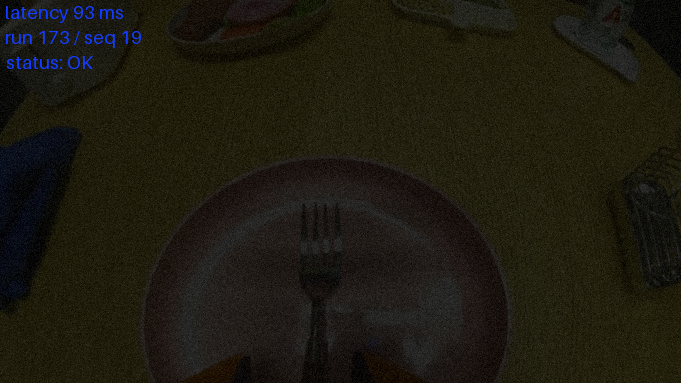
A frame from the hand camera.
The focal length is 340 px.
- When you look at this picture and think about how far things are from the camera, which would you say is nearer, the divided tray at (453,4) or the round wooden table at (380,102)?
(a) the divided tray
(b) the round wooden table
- b
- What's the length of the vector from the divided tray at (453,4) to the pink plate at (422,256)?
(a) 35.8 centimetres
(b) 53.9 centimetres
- a
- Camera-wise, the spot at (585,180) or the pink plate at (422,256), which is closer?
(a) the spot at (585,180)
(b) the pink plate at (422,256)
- b
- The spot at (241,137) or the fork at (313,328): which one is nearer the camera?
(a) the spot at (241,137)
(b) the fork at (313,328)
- b
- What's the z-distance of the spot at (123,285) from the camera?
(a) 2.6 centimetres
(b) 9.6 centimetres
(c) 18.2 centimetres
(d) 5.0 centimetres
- c
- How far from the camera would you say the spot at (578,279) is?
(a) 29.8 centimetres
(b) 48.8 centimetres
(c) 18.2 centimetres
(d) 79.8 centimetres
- c
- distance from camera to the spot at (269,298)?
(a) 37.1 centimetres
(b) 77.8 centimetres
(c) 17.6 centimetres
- c
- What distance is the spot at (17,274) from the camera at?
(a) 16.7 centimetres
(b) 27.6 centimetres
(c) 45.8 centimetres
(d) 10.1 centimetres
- a
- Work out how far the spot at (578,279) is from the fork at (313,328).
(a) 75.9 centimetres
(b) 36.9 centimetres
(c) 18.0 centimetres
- c
